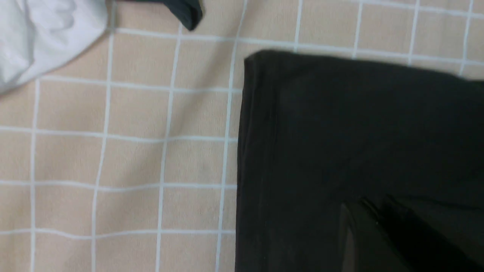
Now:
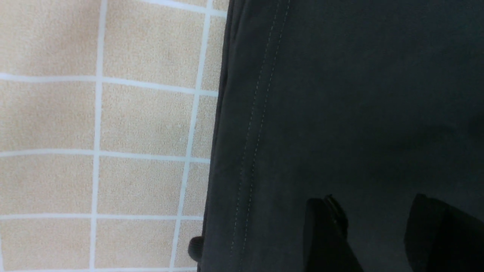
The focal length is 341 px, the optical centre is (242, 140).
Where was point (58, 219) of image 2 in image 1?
out of view
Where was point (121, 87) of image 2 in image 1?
[175, 188]
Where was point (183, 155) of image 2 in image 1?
[216, 228]
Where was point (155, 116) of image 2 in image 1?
[196, 205]
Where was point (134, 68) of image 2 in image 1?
[183, 176]
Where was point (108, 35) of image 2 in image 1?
[167, 159]
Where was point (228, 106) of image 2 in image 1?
[243, 195]
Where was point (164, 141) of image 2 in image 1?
[202, 220]
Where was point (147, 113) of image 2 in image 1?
[191, 203]
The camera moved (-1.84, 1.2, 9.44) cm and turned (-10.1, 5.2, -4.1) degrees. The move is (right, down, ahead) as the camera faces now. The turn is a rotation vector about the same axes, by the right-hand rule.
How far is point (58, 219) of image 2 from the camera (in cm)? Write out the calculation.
Same point in image 1: out of view, so can't triangulate
Depth by eye: about 18.6 cm
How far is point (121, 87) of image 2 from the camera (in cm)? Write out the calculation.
Same point in image 1: (175, 188)
Lens distortion: small
Without the rotation = (175, 188) rotated by (10.1, -5.2, 4.1) degrees = (142, 122)
Disparity in y = 122 - 87 = 35 px
Pixels from centre = 122 - 140 = -18 px
Depth = (focal length * move down - pixels from centre * move ahead) / disparity = (341 * 1.2 - (-18) * 9.44) / 35 = (409.2 - (-169.92)) / 35 = 579.12 / 35 = 16.5 cm
